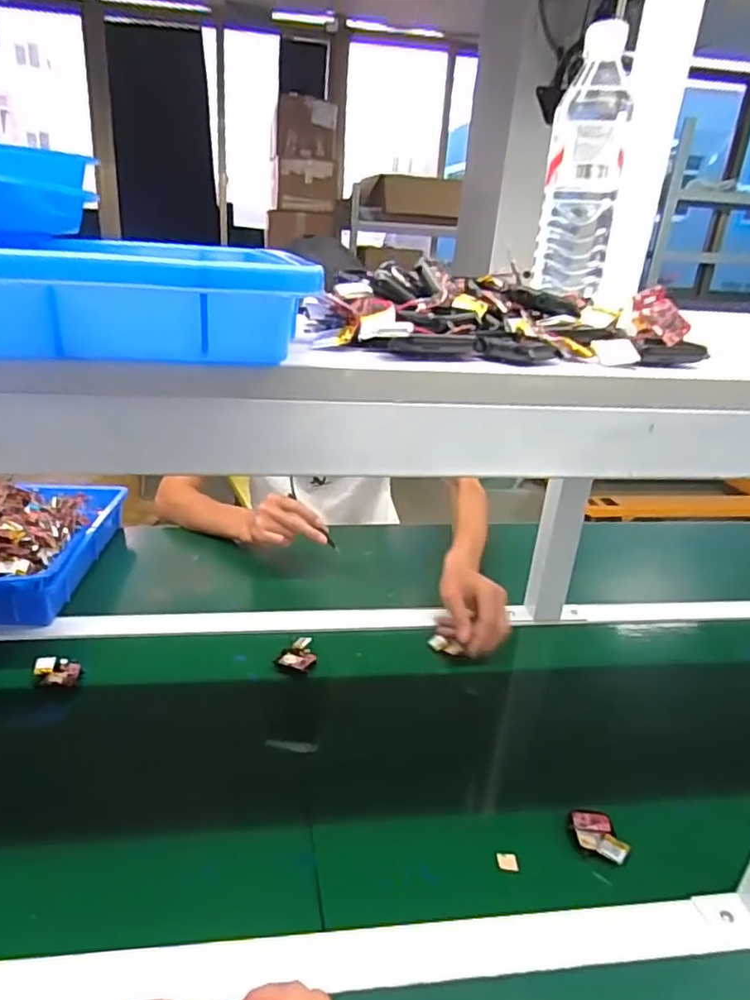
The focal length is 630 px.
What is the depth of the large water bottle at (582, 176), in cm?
55.3
